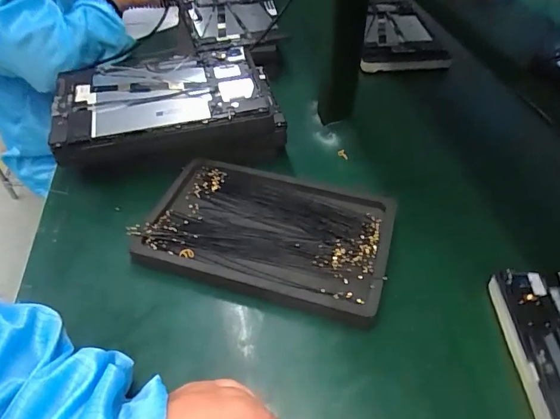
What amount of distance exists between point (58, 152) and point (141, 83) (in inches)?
5.49

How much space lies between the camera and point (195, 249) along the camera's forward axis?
0.429 metres

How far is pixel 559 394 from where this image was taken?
12.81 inches

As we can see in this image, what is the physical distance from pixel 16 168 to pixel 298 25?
0.617 metres

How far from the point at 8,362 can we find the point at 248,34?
0.571 metres

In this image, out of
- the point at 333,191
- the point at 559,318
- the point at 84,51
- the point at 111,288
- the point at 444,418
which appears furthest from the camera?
the point at 84,51

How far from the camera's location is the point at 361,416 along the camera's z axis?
0.328 metres

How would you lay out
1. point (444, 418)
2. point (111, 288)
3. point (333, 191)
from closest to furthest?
point (444, 418), point (111, 288), point (333, 191)

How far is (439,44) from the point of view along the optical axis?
0.754 meters

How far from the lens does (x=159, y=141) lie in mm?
477

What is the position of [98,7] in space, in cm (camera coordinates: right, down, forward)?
(-29.4, -32.7, 68.7)

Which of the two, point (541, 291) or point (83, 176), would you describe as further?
point (83, 176)

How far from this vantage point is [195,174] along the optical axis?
0.505 meters

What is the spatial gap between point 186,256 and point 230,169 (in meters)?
0.134

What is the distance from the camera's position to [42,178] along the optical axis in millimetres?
828

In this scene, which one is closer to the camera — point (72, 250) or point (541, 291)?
point (541, 291)

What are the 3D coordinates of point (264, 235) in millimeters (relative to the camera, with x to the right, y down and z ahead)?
(-16, 27, 443)

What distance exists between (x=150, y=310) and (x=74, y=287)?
82 millimetres

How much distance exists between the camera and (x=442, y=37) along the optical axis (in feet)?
2.493

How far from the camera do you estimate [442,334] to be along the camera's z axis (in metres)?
0.375

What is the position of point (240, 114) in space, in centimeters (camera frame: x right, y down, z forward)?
(-4.4, -10.8, 48.3)

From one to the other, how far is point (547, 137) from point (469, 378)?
440mm

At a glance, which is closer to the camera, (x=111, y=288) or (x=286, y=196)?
(x=111, y=288)
